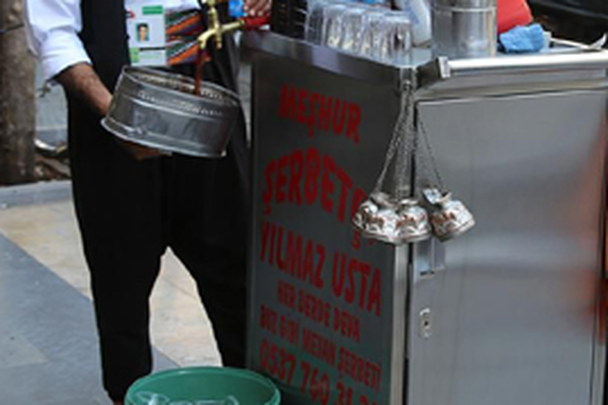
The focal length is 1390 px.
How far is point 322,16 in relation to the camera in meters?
3.38

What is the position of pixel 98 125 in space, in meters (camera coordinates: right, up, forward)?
(-0.54, 0.20, 3.67)

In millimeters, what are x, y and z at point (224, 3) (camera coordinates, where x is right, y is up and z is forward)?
(-209, 526, 3668)

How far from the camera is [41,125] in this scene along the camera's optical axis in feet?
27.6

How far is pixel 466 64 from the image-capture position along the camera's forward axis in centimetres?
297

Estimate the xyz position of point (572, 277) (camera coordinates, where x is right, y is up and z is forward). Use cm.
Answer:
(65, -18, 333)

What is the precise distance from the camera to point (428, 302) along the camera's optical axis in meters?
3.13

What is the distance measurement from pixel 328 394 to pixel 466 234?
576 millimetres

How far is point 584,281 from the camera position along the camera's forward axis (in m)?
3.36

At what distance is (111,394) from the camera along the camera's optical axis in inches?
157

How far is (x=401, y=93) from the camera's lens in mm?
2989

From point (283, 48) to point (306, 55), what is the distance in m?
0.11

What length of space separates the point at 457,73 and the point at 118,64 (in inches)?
40.5

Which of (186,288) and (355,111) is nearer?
(355,111)

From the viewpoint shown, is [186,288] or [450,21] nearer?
[450,21]

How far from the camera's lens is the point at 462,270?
3.16 meters

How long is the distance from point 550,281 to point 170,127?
978 mm

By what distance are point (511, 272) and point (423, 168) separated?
0.39 metres

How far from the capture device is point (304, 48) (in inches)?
131

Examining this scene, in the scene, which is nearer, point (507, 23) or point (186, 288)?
point (507, 23)

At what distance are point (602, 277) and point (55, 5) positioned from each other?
1530mm
